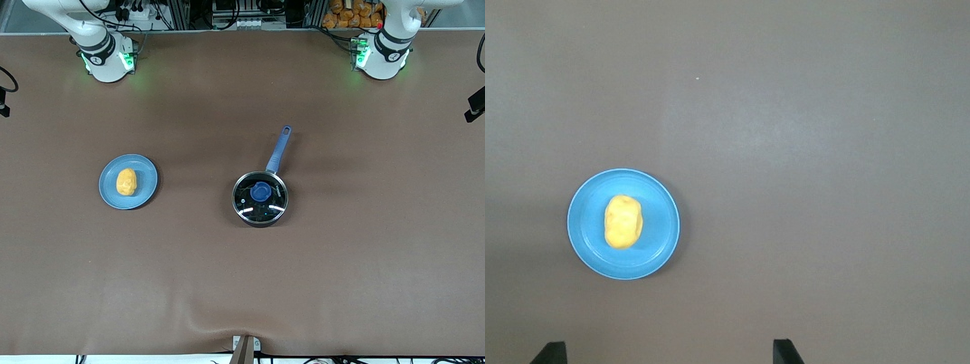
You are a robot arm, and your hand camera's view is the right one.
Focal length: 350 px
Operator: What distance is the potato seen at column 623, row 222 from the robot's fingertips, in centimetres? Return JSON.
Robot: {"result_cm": 44.2}
